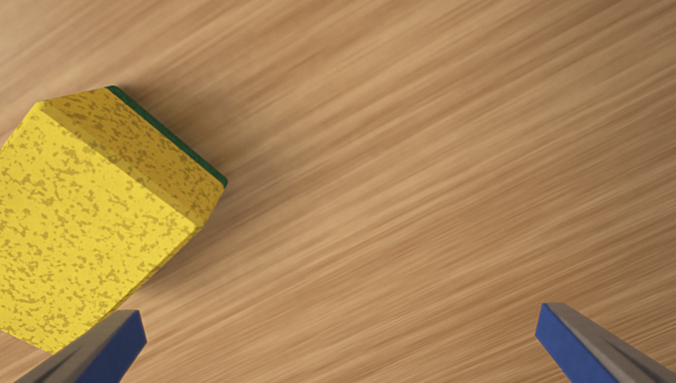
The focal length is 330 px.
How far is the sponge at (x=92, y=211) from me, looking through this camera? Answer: Estimated at 0.103 meters.
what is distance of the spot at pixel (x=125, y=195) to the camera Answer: Somewhere near 0.101 meters.
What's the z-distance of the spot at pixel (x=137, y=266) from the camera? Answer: The camera is 0.112 meters from the spot at pixel (x=137, y=266).
